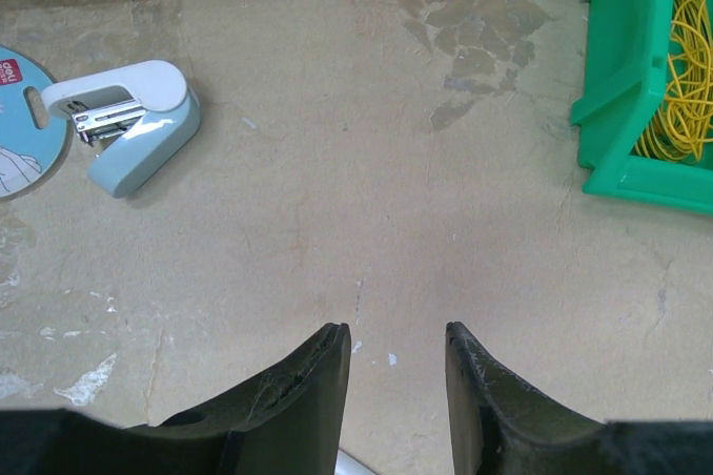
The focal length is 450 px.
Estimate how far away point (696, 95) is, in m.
0.301
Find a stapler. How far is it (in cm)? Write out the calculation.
Position in the image: (133, 102)
Edge pixels: (85, 142), (184, 79)
Size in the image = sqrt((184 - 85)^2 + (142 - 79)^2) = 117 px
True size: about 5.9 cm
Depth = focal length * true size / size in the image = 450 * 5.9 / 117 = 22.7 cm
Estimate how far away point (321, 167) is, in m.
0.261
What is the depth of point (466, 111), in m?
0.284
